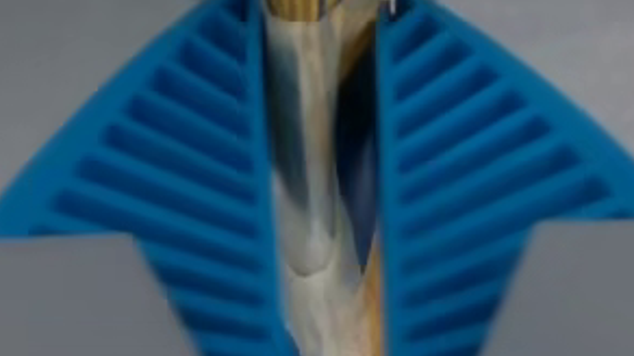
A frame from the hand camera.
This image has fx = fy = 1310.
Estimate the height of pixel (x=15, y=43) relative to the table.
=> 0.0 cm.
